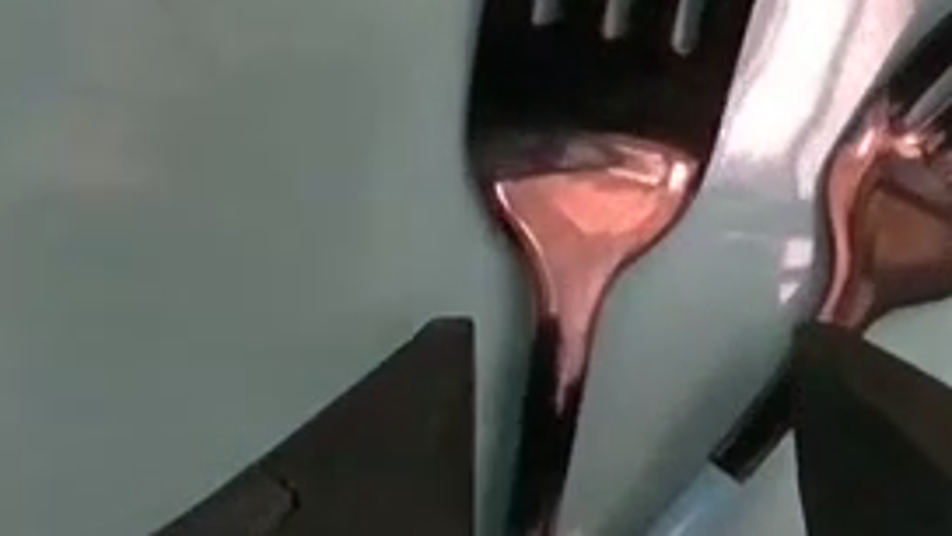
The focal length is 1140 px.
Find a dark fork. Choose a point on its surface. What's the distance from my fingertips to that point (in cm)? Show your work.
Where the fingertips would meet: pixel (640, 366), depth ≈ 11.0 cm
Dark fork: pixel (600, 82), depth ≈ 11.2 cm
Forward = object depth − fingertip depth = 11.2 − 11.0 = 0.2 cm
Right of the fingertips ≈ -0.4 cm
Down from the fingertips ≈ -2.7 cm
Straight-line distance = √(forward² + right² + down²) = √(0.2² + (-0.4)² + (-2.7)²) = 2.7 cm
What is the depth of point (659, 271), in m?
0.115
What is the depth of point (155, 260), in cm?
10.9
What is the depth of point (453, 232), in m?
0.112
